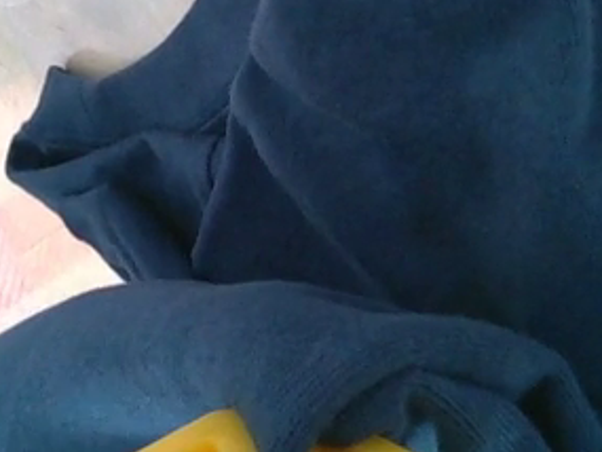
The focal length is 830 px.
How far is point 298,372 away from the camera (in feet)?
0.28

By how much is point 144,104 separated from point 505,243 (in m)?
0.11

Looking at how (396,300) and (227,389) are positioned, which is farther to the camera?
(396,300)

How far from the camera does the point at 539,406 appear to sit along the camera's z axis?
10.7 cm

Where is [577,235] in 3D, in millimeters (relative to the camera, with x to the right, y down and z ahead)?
(40, 1, 124)

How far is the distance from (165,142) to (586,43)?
0.12m

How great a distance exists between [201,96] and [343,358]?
11.6cm

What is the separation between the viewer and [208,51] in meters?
0.18

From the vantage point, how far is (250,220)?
0.602 feet

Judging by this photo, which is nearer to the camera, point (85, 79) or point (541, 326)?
point (541, 326)

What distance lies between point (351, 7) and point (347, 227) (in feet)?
0.14

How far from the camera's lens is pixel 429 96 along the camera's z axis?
0.412 feet

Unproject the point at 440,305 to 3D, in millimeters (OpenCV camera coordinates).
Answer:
(24, 13, 146)

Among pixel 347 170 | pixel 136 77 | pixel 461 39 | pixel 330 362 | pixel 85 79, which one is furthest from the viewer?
pixel 85 79

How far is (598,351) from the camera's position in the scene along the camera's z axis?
131 mm

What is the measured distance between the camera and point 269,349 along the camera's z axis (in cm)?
9.0

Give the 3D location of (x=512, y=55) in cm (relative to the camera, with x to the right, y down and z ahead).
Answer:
(3.0, -2.4, 11.6)

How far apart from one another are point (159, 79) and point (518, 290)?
107 millimetres

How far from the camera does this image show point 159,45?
0.640ft

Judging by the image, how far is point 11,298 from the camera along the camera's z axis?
0.51 metres

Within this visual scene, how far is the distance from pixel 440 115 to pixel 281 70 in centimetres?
2.6

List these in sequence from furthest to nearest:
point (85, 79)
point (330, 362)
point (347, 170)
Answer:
point (85, 79), point (347, 170), point (330, 362)

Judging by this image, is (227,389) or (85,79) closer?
(227,389)
